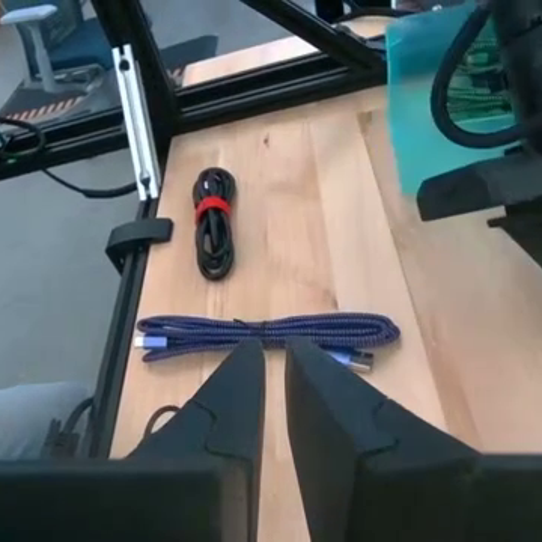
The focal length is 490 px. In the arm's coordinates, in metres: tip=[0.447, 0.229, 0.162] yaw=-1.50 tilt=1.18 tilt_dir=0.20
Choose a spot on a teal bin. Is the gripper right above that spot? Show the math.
Teal bin: at (422, 32)
Where the gripper would land: below the picture
Gap right in the picture ≈ 0.138 m
Gap up in the picture ≈ 0.409 m
Picture right, in the arm's axes = (cos(yaw), sin(yaw)) = (cos(-1.50), sin(-1.50)) = (0.071, -0.997)
Picture up, in the arm's axes = (-sin(yaw), cos(yaw)) = (0.997, 0.071)
Move = gap right × picture right + gap up × picture up = 0.138 × (0.071, -0.997) + 0.409 × (0.997, 0.071) = (0.418, -0.109) m
New position = tip + move = (0.447, 0.229) + (0.418, -0.109) = (0.865, 0.120) m
Distance to move = √(0.418² + (-0.109)²) = 0.432 m
Lined up (within 0.02 m)? 0.432 ≥ 0.02, so no
